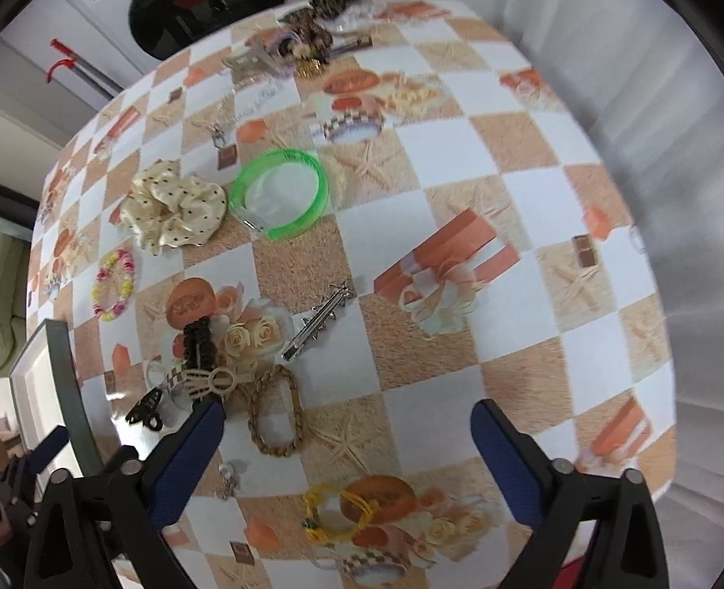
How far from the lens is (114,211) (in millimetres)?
246

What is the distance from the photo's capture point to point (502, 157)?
20.7 cm

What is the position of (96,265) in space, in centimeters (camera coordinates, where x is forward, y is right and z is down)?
(23.7, -29.5, -4.0)

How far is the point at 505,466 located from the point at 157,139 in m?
0.408

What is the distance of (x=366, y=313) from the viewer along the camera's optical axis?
0.197m

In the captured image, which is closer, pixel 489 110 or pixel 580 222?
pixel 580 222

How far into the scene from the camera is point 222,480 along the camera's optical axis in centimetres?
18.4

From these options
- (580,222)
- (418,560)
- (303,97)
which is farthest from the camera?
(303,97)

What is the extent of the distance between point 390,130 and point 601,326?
22.8cm

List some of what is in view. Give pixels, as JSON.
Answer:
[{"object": "braided bracelet", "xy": [276, 410]}]

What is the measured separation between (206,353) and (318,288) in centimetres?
9.5

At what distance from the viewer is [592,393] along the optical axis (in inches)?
6.61

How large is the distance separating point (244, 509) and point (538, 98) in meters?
0.460

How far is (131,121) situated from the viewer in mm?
271

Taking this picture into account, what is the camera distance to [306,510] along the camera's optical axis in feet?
0.576

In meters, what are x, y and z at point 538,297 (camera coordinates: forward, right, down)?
(0.186, 0.125, 0.000)

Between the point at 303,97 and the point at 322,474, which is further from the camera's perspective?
the point at 303,97

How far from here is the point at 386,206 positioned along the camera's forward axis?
0.685 feet
